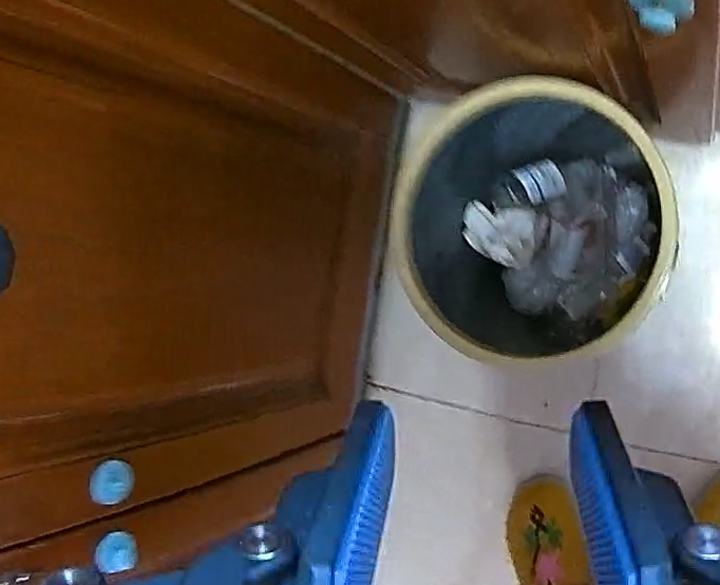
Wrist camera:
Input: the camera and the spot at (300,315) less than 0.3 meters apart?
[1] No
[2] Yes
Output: [1] No
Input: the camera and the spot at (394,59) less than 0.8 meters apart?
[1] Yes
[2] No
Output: [1] Yes
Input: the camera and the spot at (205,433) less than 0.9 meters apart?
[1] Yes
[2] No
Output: [1] Yes
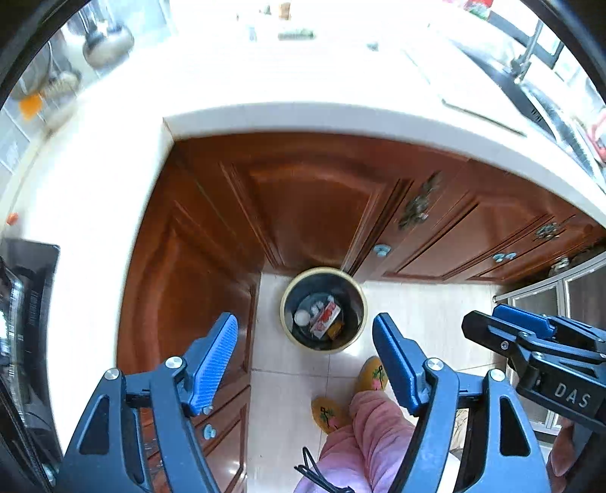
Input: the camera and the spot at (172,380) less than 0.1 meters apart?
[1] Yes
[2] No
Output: [1] Yes
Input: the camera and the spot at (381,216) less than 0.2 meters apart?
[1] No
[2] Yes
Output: [1] No
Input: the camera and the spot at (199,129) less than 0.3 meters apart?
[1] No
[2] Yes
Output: [2] Yes
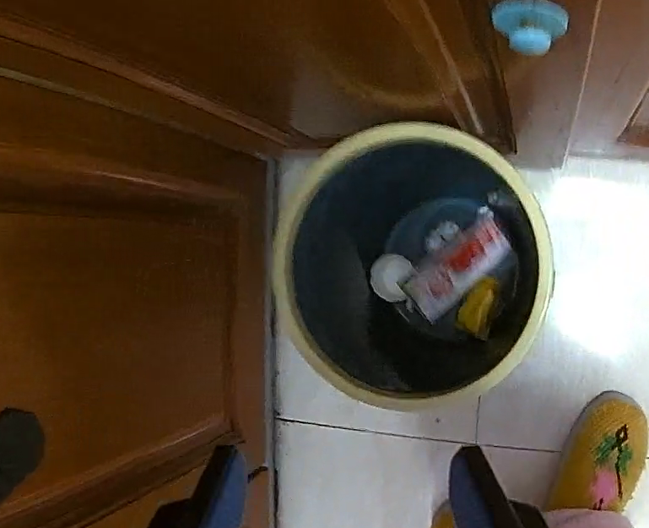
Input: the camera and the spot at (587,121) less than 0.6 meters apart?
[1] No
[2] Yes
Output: [2] Yes
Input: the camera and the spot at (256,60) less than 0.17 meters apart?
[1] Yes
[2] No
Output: [2] No
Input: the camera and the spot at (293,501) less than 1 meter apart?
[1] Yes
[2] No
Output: [1] Yes
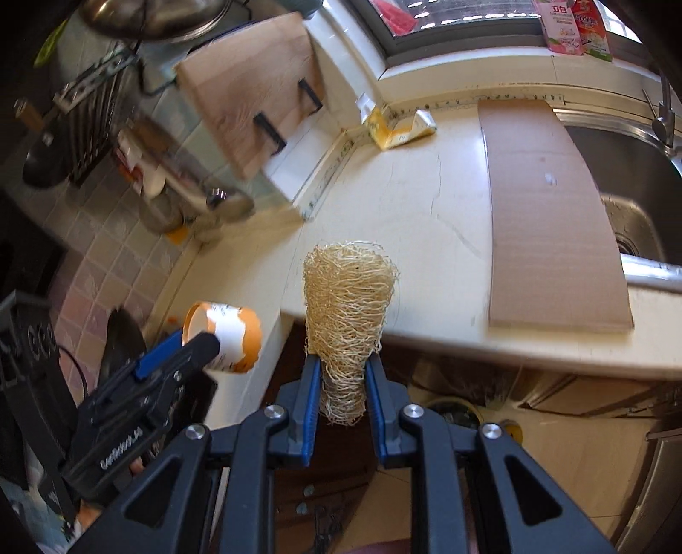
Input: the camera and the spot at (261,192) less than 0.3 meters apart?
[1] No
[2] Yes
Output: [1] No
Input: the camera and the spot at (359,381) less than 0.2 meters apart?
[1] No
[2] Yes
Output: [2] Yes
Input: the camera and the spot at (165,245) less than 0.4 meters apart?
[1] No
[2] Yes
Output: [1] No
